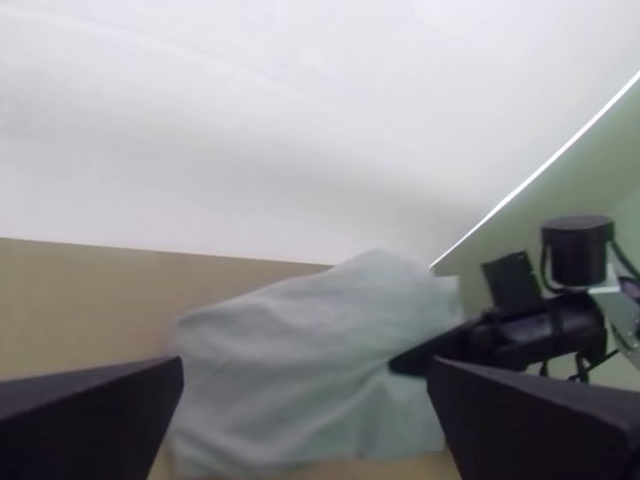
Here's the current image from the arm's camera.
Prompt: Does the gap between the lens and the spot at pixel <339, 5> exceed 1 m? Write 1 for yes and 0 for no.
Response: 0

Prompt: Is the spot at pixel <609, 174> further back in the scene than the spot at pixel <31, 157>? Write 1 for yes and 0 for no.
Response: 1

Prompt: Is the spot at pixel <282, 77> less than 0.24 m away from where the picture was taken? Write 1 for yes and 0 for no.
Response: 0

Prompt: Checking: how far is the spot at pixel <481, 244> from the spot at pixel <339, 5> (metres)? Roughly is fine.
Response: Looks like 0.91 m.

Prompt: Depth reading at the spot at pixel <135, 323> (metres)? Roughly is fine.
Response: About 0.46 m.

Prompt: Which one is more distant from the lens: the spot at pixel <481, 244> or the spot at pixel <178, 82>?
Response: The farther one is the spot at pixel <481, 244>.

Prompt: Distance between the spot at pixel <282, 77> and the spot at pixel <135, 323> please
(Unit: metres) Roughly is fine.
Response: My estimate is 0.38 m.

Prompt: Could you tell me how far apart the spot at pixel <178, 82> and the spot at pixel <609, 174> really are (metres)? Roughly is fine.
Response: That's roughly 1.48 m.

